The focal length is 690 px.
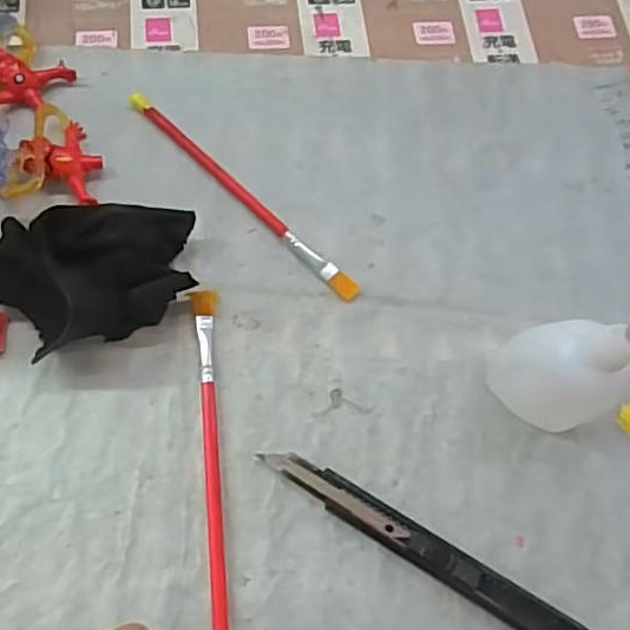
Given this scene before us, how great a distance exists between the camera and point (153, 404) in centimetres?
30.2

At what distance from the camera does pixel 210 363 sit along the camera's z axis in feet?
1.009

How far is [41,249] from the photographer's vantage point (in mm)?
291

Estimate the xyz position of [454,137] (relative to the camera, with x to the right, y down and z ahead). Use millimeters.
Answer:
(74, -95, 370)

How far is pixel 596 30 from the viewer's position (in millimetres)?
405

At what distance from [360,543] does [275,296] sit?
0.114 metres

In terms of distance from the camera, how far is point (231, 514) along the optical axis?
0.963 feet

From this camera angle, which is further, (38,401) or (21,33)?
(21,33)

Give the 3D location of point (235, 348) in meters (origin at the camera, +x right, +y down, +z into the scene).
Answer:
(-0.037, 0.015, 0.316)

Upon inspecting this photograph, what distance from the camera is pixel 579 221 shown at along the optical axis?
1.203ft

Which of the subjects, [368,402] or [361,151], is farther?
[361,151]

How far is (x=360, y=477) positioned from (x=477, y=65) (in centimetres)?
23.8

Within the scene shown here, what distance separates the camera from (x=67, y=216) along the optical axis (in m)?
0.304

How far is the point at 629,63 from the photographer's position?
1.316 ft

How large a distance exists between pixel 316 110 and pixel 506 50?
12.0 cm

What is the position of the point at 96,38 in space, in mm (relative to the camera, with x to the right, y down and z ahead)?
(-121, -153, 362)

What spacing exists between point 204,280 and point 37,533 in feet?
0.428

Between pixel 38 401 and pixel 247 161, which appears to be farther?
pixel 247 161

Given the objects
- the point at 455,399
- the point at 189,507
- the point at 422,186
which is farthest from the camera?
the point at 422,186

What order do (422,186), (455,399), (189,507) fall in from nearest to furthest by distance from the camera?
(189,507) → (455,399) → (422,186)

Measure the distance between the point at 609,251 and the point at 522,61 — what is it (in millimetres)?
120

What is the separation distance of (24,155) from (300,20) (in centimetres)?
17.6

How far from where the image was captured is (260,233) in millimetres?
336
